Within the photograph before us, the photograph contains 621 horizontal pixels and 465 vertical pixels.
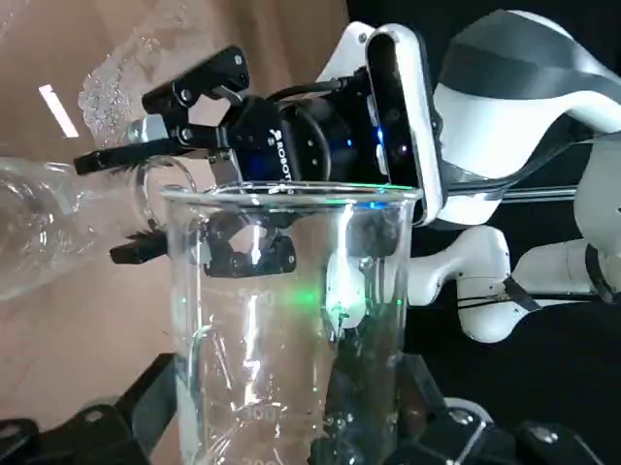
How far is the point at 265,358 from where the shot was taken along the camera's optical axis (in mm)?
126

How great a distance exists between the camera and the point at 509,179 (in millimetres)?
318

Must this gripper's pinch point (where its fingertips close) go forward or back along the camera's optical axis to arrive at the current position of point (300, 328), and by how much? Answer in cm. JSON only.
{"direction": "back", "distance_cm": 3.1}

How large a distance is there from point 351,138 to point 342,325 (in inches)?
6.78

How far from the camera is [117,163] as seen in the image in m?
0.165

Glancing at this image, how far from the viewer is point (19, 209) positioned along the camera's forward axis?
25.8cm

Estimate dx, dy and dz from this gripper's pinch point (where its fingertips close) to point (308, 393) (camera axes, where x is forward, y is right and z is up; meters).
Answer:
(-0.026, 0.007, -0.003)

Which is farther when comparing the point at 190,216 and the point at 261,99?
the point at 261,99

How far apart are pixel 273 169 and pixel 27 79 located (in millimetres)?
192

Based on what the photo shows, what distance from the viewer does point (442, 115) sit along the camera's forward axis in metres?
0.313

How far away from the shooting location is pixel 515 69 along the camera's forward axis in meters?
0.279

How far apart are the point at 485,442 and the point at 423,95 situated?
7.70 inches

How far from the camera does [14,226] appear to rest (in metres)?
0.254

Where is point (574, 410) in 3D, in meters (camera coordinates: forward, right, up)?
(0.726, 0.511, -0.336)

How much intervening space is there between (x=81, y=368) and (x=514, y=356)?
82.4 cm

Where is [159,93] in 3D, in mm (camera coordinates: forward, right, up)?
(186, -76, 72)

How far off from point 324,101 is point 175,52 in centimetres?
24.4

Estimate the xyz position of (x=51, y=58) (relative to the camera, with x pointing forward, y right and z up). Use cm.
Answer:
(28.2, -19.7, 13.6)

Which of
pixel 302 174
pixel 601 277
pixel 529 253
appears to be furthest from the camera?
pixel 529 253

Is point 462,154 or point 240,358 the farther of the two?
point 462,154

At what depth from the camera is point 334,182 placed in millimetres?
261

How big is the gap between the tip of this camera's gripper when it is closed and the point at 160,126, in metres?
0.125

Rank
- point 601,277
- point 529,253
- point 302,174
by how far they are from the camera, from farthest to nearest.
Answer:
1. point 529,253
2. point 601,277
3. point 302,174

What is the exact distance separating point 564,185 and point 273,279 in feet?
4.921

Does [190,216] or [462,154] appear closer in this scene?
[190,216]

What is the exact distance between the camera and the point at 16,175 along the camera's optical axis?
0.841 feet

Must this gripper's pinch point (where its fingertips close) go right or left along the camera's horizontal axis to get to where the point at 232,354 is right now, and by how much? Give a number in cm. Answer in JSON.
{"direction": "left", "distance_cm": 1.8}
